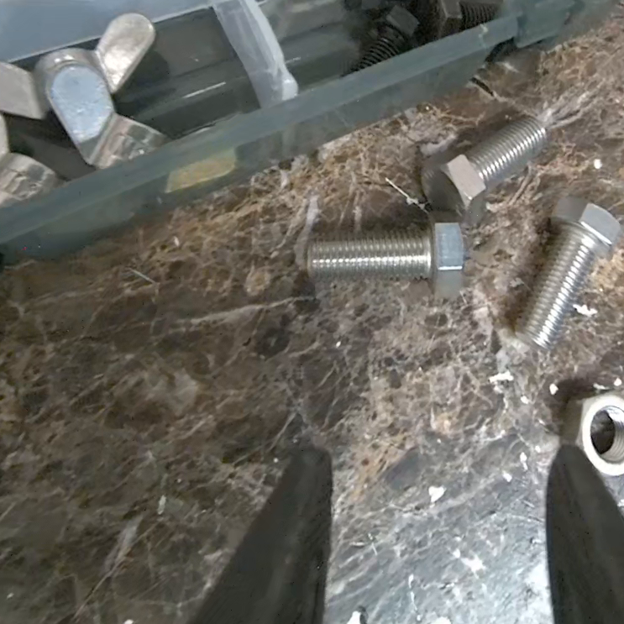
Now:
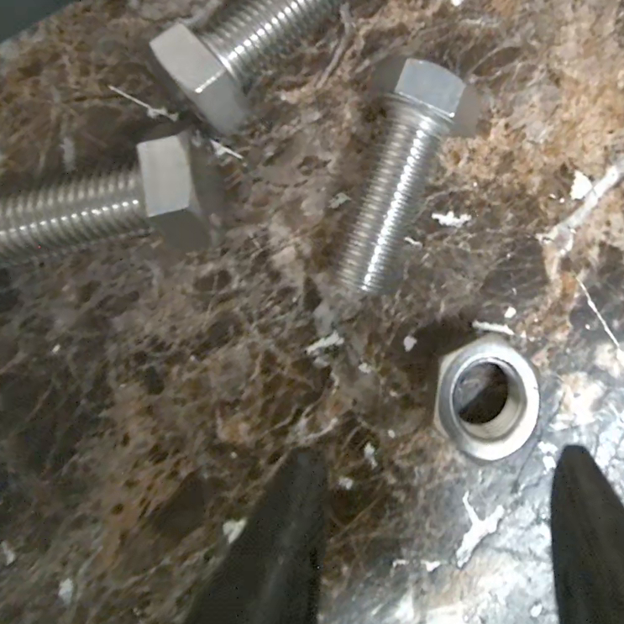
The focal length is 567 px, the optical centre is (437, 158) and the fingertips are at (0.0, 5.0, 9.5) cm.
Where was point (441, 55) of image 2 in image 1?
[585, 199]
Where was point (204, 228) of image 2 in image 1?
[435, 283]
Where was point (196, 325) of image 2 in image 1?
[424, 347]
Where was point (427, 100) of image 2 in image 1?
[597, 230]
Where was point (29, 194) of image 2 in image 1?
[360, 240]
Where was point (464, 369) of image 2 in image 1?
[596, 411]
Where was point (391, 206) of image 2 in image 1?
[560, 293]
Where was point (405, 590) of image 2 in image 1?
[539, 562]
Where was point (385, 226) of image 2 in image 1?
[555, 306]
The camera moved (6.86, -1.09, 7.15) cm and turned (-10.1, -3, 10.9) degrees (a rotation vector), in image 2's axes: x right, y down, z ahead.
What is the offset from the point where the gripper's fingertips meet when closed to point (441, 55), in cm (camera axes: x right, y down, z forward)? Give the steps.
Match in image 1: (585, 199)
Lens distortion: small
Corrected for the turn = (585, 199) rotated by (10.1, 3, -10.9) degrees = (614, 67)
Parallax in x = 614 - 441 = 173 px
Pixels from centre = 614 - 437 = 177 px
Depth = (focal length * move right - pixels from centre * move ahead) / parallax = (567 * 6.86 - 177 * 7.15) / 173 = (3889.62 - 1265.55) / 173 = 2624.07 / 173 = 15.2 cm
Right of the camera = (x - centre x) * depth / focal length = (441 - 437) * 15.2 / 567 = 0.1 cm
Down from the camera = (y - centre y) * depth / focal length = (55 - 158) * 15.2 / 567 = -2.8 cm
Offset = (right, down, depth) - fingertips = (0.1, -2.8, 15.2) - (0.0, 5.0, 9.5) = (0.1, -7.8, 5.7) cm
Between the fingers? no
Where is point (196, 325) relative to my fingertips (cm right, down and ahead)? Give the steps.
Match in image 1: (424, 347)
Lens distortion: small
Corrected for the turn = (424, 347) rotated by (10.1, 3, -10.9) degrees = (479, 238)
Parallax in x = 479 - 196 = 283 px
Pixels from centre = 479 - 437 = 42 px
Depth = (focal length * move right - pixels from centre * move ahead) / parallax = (567 * 6.86 - 42 * 7.15) / 283 = (3889.62 - 300.3) / 283 = 3589.32 / 283 = 12.7 cm
Right of the camera: about -5.4 cm
Down from the camera: about 3.5 cm
Offset = (right, down, depth) - fingertips = (-5.4, 3.5, 12.7) - (0.0, 5.0, 9.5) = (-5.4, -1.5, 3.2) cm
Between the fingers? no
